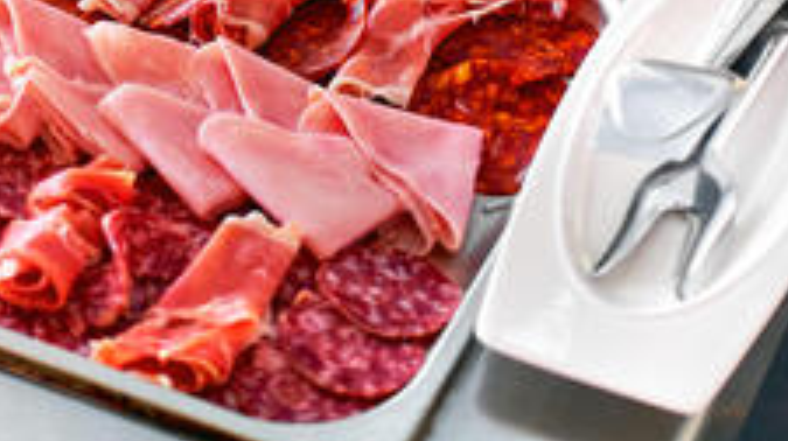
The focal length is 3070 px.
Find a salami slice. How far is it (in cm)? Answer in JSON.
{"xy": [344, 351], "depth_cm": 137.4}
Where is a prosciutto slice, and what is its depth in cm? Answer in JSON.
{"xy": [432, 26], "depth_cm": 154.7}
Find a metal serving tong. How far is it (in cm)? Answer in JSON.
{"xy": [705, 110], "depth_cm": 143.8}
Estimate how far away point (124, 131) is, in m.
1.466
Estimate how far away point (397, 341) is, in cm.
138.1
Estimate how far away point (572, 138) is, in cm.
141.5
